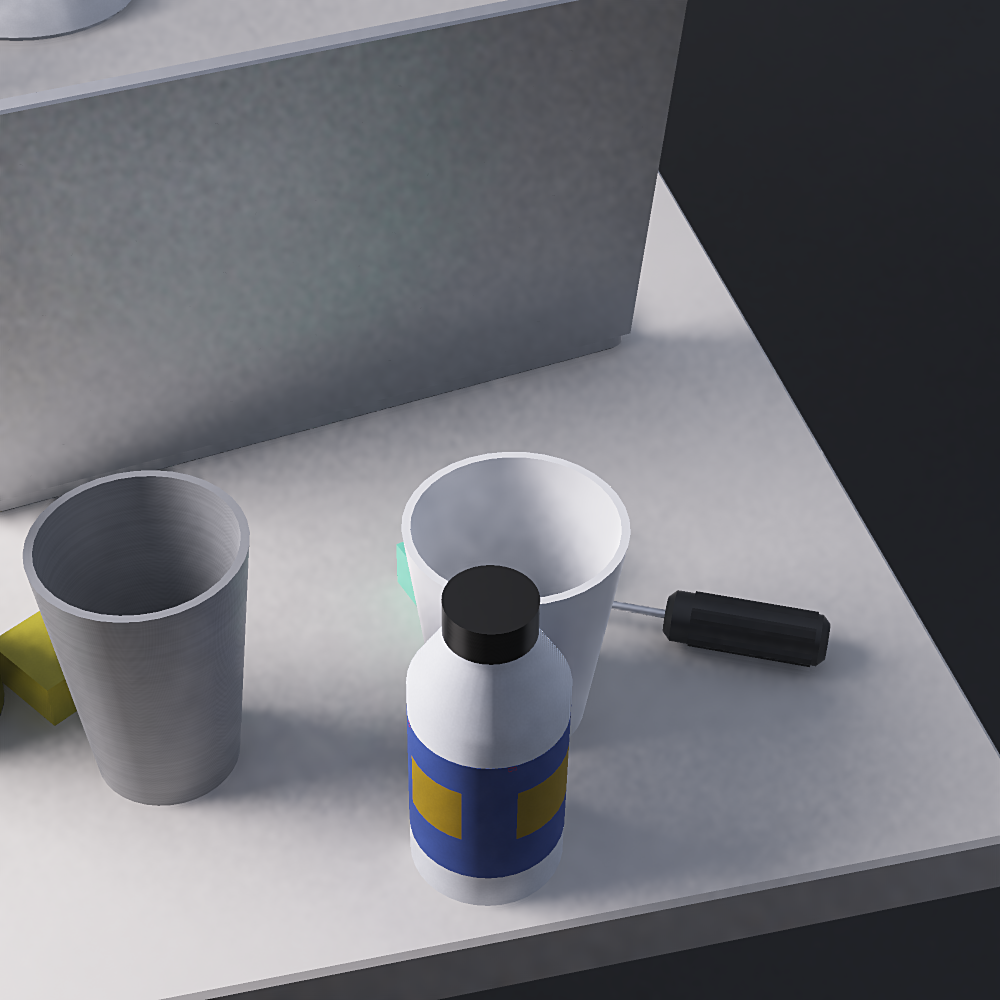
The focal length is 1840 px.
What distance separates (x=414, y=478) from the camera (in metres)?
0.78

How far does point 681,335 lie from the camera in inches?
33.82

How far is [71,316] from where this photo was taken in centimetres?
69.7

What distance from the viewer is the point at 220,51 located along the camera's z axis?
3.476 ft

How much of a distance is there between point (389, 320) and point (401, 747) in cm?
19.6

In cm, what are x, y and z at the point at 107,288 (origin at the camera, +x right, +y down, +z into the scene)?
(-14.8, -8.0, 69.5)

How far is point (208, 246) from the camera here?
27.59 inches

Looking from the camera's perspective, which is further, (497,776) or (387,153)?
(387,153)

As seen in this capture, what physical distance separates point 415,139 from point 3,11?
1.465 feet

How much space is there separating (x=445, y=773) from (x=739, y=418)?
29.3cm

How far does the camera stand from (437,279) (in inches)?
30.17

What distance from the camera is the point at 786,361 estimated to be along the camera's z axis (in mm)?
2252

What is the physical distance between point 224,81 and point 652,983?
111.2cm

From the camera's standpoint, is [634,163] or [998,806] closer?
[998,806]

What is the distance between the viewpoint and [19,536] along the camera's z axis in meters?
0.75

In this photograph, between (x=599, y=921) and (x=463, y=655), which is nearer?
(x=463, y=655)

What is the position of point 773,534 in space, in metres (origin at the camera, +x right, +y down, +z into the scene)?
(0.112, 0.014, 0.756)
